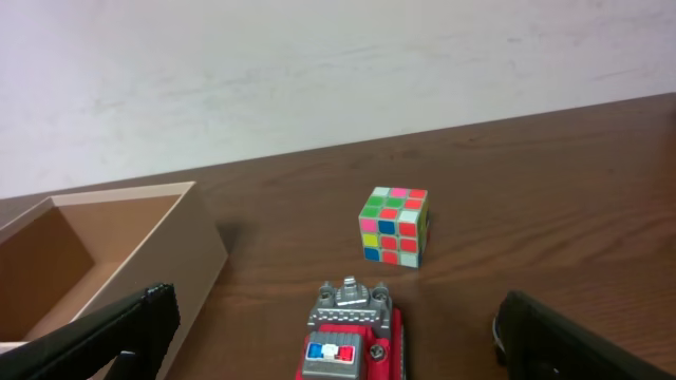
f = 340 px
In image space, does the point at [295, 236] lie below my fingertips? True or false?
False.
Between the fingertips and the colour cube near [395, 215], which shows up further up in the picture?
The colour cube near [395, 215].
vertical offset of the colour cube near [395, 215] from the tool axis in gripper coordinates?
0.081 metres down.
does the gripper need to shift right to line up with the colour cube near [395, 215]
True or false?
True.
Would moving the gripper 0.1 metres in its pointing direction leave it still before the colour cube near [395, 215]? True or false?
True.
